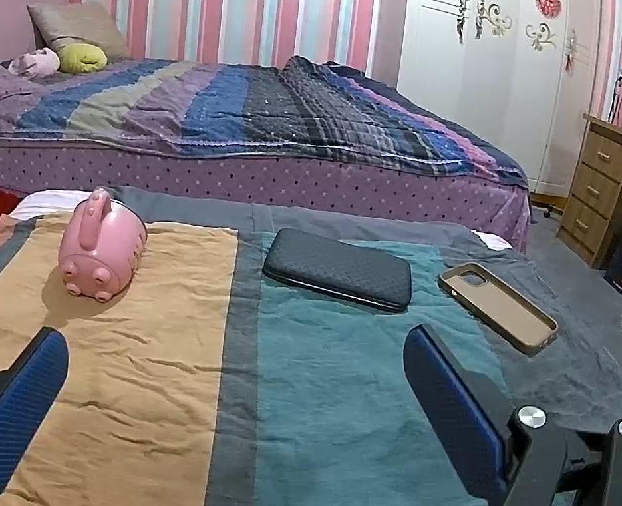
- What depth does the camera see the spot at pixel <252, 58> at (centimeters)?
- Approximately 262.8 centimeters
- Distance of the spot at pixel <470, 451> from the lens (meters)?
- Approximately 0.080 meters
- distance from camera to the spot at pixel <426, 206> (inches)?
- Approximately 41.0 inches
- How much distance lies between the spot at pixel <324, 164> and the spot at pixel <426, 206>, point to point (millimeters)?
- Approximately 296 millimeters
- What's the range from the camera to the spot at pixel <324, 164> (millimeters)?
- Approximately 966 millimeters
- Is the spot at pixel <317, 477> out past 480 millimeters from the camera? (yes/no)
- No
